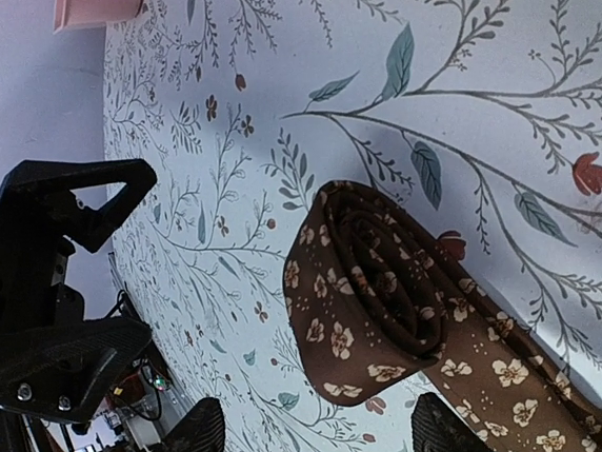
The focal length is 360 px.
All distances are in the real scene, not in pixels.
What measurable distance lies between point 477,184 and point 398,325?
0.05 m

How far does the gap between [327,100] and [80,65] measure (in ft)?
1.86

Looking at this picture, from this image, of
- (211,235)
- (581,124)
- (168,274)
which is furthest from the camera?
(168,274)

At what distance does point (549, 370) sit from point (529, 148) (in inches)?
2.78

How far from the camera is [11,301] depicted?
0.13 m

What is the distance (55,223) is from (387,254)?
16.8 centimetres

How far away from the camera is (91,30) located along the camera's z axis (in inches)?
18.62

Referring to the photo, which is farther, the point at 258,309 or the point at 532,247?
the point at 258,309

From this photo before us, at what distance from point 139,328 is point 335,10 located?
142 mm

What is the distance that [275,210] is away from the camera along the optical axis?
19.0cm

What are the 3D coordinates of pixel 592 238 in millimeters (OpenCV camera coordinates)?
(82, 4, 78)

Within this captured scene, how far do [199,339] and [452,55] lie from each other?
328 millimetres

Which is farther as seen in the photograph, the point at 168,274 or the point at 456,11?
the point at 168,274

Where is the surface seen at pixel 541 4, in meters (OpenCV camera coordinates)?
(0.068, -0.063, 0.073)

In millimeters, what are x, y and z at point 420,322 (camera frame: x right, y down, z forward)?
(37, 30, 103)

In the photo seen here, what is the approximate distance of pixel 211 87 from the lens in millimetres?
218

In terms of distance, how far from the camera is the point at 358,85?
0.430 feet

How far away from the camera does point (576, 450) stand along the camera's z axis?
3.01 inches

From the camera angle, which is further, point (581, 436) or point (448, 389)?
point (448, 389)

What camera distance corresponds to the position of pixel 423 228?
0.404 feet

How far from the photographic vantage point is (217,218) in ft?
0.81

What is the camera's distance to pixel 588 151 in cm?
7.4

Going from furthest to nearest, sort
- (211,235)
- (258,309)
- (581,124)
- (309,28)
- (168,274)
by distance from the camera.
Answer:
(168,274)
(211,235)
(258,309)
(309,28)
(581,124)
